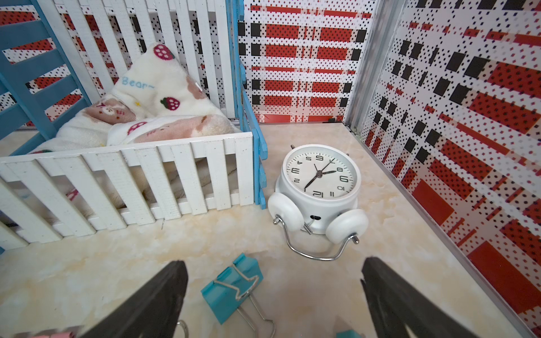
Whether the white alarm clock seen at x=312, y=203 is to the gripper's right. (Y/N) Y.
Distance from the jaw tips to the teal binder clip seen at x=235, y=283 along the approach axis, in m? ~0.046 m.
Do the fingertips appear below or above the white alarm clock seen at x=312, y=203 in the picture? Below.
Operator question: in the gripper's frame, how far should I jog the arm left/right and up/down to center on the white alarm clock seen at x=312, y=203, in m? 0.045 m to the right / 0.043 m down.
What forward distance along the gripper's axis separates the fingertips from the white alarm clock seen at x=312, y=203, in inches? ~4.4 in.
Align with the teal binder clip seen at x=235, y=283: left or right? Left.
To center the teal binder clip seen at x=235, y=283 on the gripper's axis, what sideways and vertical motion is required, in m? 0.034 m to the left / 0.077 m down.
